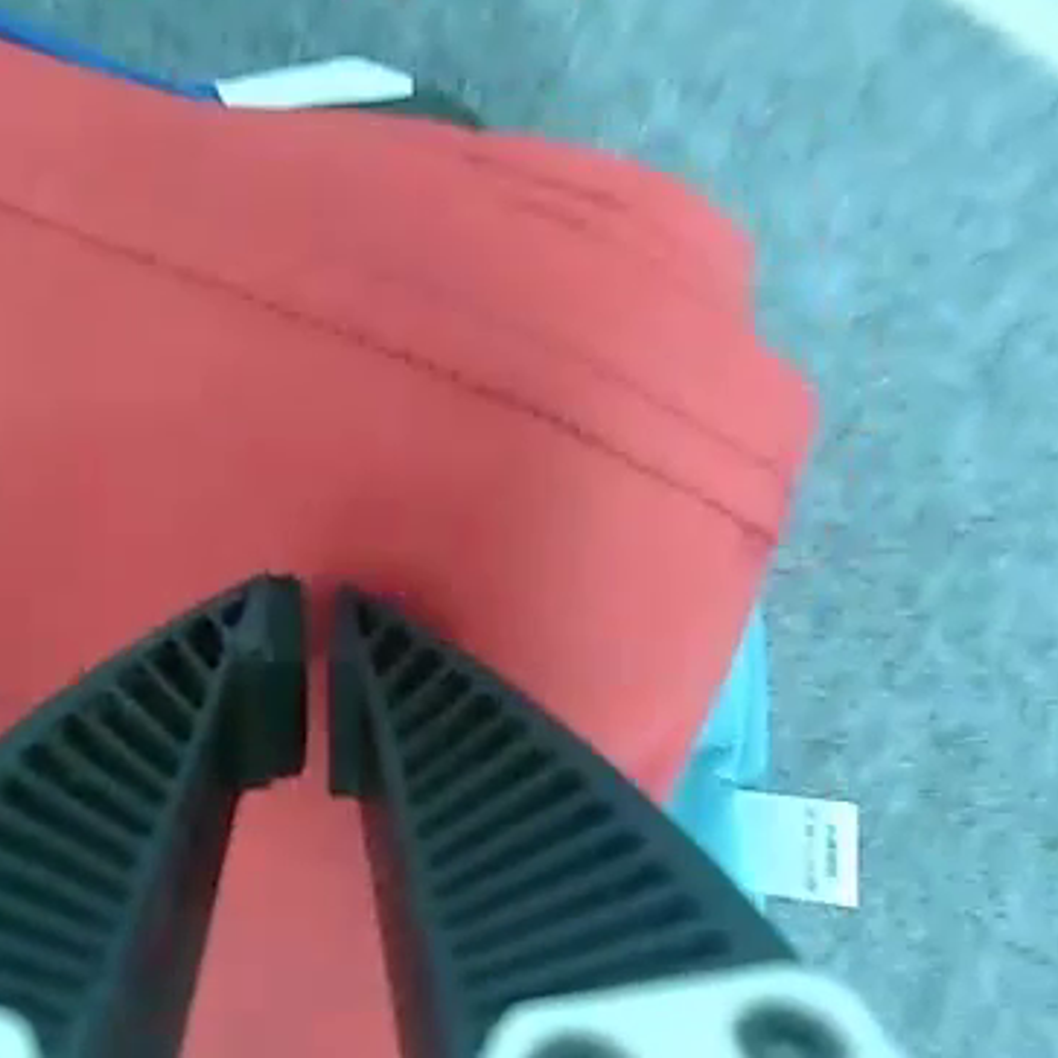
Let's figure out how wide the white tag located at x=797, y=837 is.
17 millimeters

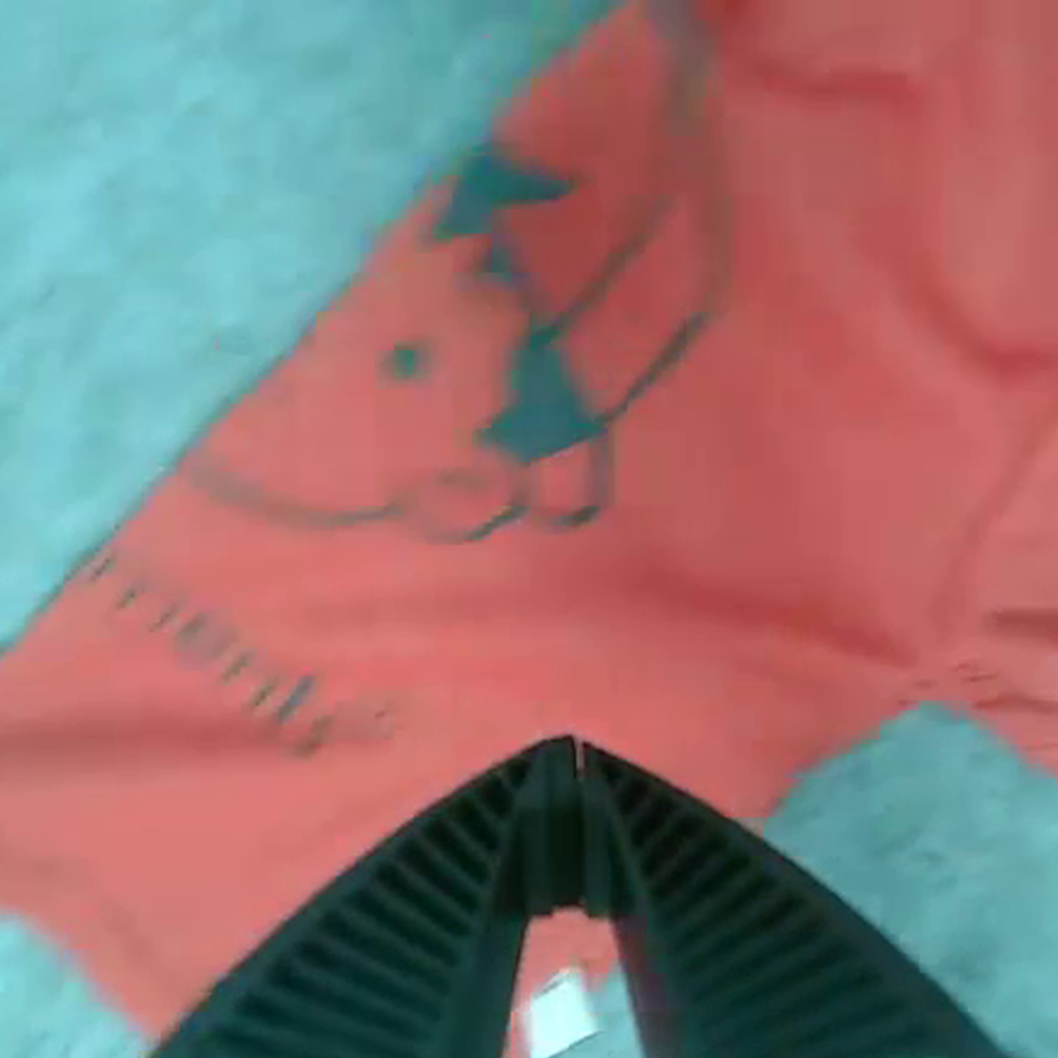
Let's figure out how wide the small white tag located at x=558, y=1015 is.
16 millimeters

